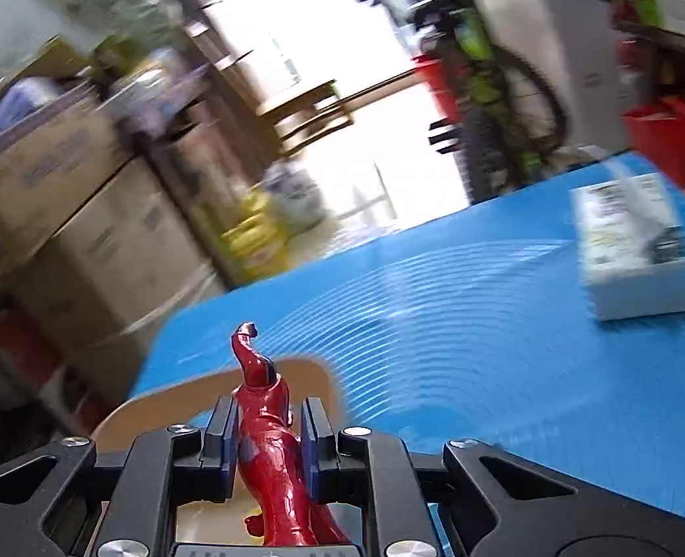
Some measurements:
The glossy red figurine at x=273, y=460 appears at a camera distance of 4.4 in.
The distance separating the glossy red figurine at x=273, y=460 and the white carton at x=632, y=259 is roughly 12.2 in.
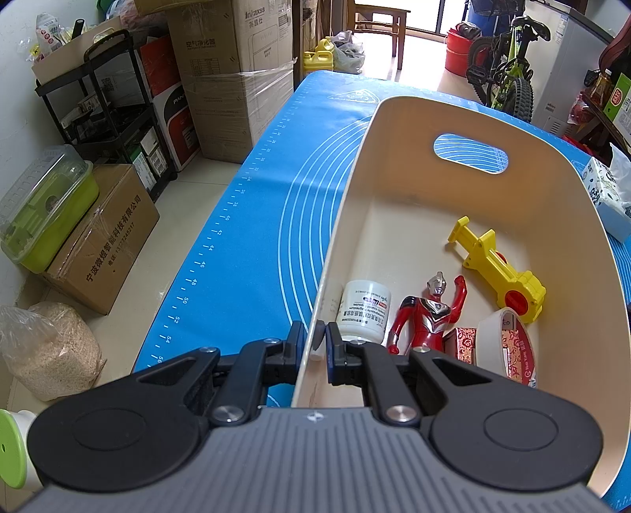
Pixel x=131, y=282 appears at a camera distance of 29.4 in.
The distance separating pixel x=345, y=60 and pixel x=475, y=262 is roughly 61.3 in.
